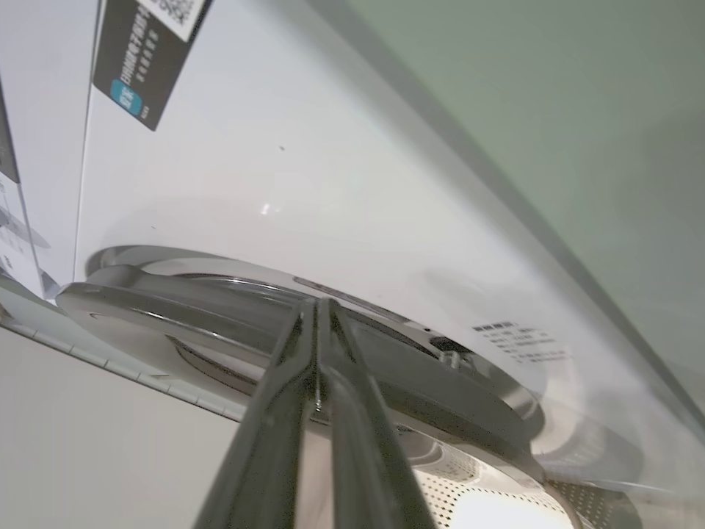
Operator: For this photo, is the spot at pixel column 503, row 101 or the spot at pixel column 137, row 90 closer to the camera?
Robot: It looks like the spot at pixel column 503, row 101 is nearer.
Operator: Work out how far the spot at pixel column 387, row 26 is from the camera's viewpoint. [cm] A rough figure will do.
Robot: That's 7 centimeters.
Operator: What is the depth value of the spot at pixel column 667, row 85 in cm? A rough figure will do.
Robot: Roughly 7 centimeters.
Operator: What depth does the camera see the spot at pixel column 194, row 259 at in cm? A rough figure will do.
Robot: Maybe 19 centimeters.
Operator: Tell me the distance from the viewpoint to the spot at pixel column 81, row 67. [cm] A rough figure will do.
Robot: Its depth is about 11 centimeters.
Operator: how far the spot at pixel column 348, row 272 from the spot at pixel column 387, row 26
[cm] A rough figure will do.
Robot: It's about 10 centimeters.
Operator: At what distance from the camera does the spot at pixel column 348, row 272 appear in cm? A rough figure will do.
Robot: Depth: 16 centimeters.
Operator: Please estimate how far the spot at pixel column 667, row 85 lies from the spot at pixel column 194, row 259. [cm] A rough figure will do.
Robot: 19 centimeters or so.
